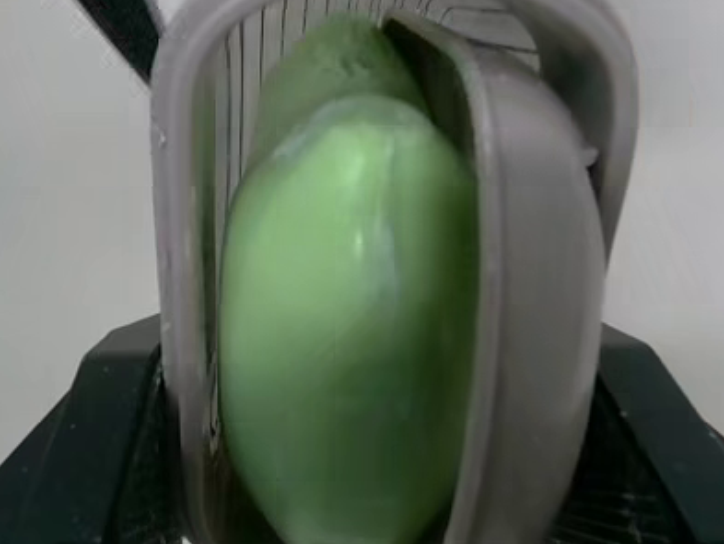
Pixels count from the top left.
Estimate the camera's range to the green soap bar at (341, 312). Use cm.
5.9 cm.

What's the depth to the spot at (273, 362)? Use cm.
6.1 cm.

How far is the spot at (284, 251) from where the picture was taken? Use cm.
6.0 cm.

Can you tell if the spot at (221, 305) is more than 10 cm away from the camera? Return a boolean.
False

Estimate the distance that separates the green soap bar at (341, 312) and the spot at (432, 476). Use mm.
17 mm.

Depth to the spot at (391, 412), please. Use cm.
6.1 cm.

